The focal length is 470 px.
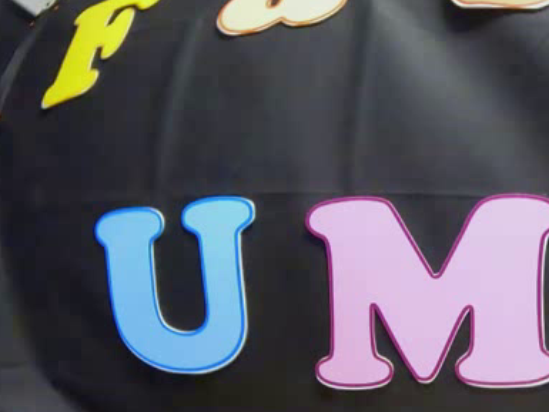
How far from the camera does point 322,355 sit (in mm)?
657

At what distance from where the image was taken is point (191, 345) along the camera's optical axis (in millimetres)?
732

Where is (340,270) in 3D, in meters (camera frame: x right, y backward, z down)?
(0.094, -0.647, 0.104)

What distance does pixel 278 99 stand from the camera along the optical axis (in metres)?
0.74

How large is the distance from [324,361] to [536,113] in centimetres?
52.8

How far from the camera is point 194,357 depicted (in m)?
0.73

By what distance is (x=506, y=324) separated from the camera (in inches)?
21.45

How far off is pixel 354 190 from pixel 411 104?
0.17 m

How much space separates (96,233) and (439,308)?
2.082ft

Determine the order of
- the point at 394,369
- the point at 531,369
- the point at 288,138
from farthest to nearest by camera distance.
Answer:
the point at 288,138, the point at 394,369, the point at 531,369

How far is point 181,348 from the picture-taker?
0.74 m

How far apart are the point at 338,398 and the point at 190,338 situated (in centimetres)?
27.1

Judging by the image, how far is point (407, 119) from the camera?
2.135 ft

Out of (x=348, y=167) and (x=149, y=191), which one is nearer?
(x=348, y=167)

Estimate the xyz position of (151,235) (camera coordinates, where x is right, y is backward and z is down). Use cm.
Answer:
(-21.5, -77.1, 4.7)

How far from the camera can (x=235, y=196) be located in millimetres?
737

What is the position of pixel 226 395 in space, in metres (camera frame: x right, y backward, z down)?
(-0.106, -0.728, 0.352)

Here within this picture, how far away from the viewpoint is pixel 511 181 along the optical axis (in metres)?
0.58

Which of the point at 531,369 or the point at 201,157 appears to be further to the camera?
the point at 201,157

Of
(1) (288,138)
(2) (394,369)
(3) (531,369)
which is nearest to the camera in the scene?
(3) (531,369)

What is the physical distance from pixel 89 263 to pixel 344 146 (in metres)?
0.53

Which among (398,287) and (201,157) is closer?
(398,287)

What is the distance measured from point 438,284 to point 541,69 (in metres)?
0.41
